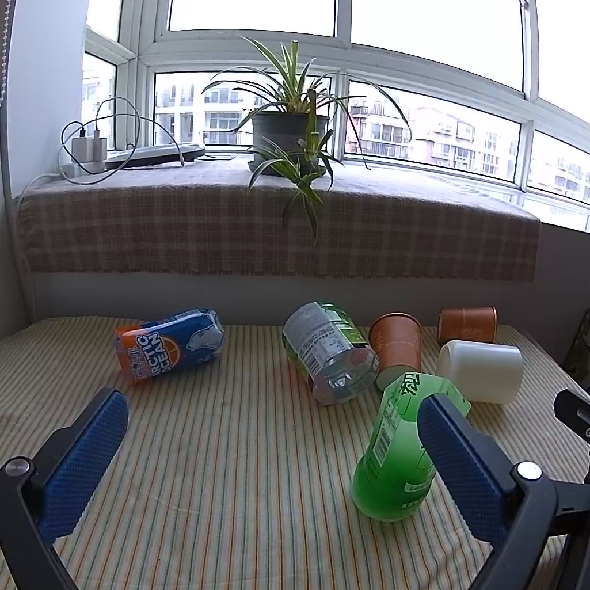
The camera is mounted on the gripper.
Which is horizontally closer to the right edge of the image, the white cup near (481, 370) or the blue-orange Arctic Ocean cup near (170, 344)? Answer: the white cup
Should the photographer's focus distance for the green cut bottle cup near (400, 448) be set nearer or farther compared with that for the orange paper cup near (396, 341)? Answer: nearer
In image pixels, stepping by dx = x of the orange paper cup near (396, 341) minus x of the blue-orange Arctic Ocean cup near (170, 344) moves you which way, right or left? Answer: right
